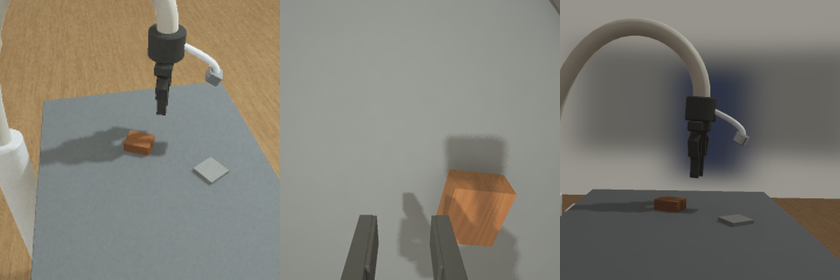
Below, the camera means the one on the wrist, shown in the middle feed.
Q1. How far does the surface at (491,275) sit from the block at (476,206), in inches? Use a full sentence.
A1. From the block at (476,206) to the surface at (491,275) it is 5.5 in.

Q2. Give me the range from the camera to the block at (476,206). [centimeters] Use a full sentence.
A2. The camera sees the block at (476,206) at a depth of 18.2 cm.

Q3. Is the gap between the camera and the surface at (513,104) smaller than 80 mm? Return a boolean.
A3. False

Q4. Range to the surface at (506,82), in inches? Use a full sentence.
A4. Relative to the camera, the surface at (506,82) sits at a depth of 6.4 in.

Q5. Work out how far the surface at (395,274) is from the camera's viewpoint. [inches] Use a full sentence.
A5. The surface at (395,274) appears at a camera distance of 10.1 in.

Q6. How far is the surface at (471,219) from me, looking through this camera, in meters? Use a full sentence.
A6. The surface at (471,219) is at a depth of 0.189 m.

